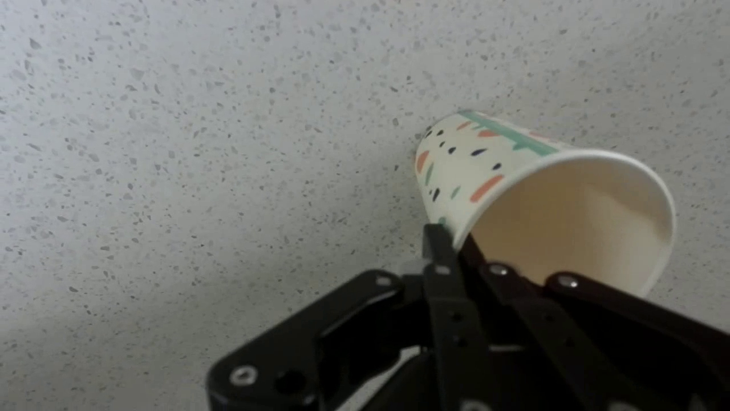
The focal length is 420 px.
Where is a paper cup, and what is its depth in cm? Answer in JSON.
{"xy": [561, 207], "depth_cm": 20.9}
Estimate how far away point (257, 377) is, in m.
0.084
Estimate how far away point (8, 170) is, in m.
0.222
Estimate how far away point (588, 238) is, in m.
0.190
